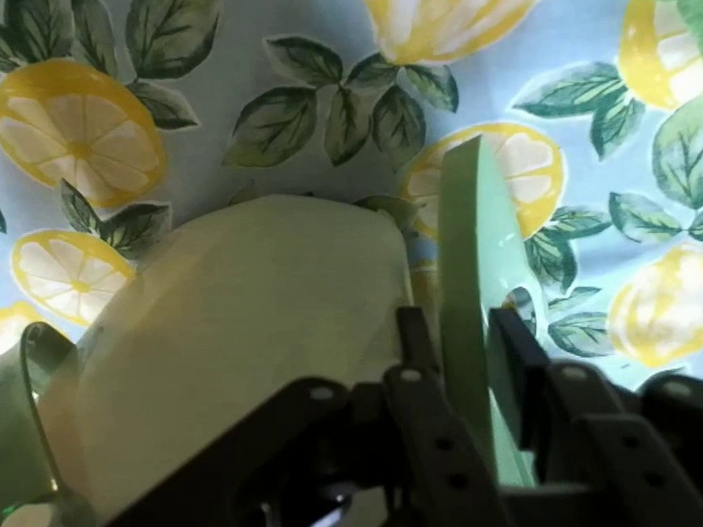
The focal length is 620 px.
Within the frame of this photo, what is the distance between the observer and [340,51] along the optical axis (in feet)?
0.88

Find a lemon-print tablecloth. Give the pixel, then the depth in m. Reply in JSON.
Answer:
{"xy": [277, 16], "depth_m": 0.258}

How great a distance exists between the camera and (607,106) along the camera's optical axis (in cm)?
27.2

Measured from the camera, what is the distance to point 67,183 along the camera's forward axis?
31.9 cm

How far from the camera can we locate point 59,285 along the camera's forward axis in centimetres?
36.7

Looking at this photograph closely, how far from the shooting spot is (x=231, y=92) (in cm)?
28.1

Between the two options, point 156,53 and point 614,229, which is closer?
point 156,53

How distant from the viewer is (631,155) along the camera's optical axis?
0.939 feet

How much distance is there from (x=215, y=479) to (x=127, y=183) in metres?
0.25

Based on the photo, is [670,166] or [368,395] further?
[670,166]

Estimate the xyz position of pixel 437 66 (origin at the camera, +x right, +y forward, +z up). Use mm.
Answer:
(37, 268, 85)

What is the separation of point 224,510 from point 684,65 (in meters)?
0.26

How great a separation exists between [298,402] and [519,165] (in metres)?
0.21

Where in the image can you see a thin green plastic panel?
(460, 239)

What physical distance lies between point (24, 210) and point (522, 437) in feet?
0.97

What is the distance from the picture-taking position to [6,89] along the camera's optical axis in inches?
11.25

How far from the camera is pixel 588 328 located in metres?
0.36

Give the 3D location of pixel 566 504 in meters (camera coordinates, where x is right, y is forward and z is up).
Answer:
(0.032, 0.092, -0.036)

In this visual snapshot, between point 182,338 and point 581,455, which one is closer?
point 581,455
